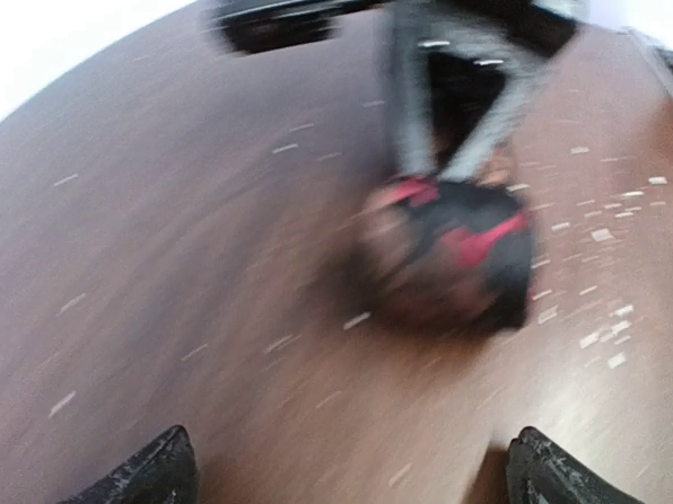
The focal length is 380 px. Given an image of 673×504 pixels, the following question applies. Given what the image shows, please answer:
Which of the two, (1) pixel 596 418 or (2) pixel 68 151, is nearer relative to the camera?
(1) pixel 596 418

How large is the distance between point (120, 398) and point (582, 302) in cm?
17.4

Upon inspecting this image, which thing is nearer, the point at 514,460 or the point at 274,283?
the point at 514,460

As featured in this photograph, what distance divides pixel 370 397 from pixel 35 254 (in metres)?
0.19

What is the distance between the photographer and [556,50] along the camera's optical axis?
0.11 meters

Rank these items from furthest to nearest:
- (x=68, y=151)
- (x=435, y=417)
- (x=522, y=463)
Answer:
1. (x=68, y=151)
2. (x=435, y=417)
3. (x=522, y=463)

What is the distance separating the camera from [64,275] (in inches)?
6.03

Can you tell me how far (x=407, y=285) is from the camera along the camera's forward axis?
0.10 metres

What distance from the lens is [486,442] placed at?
0.318ft

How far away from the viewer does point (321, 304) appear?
0.13 meters

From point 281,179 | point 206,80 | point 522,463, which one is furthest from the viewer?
point 206,80

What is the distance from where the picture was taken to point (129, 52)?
1.273 feet

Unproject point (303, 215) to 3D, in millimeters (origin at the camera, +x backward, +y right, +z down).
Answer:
(-163, -14, -16)

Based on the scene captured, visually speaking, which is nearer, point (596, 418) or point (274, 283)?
point (596, 418)

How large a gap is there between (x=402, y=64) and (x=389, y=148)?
62 mm

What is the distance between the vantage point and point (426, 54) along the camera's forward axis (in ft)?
0.41

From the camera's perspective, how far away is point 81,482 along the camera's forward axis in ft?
0.31

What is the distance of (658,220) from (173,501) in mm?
232

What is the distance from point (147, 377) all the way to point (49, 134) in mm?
282

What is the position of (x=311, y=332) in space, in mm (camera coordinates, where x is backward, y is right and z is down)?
(-127, -9, 27)

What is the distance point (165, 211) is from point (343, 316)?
0.11 m

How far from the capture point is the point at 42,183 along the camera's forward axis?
21.1cm

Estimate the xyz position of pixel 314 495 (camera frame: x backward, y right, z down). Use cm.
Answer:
(-9.2, -0.7, 6.9)
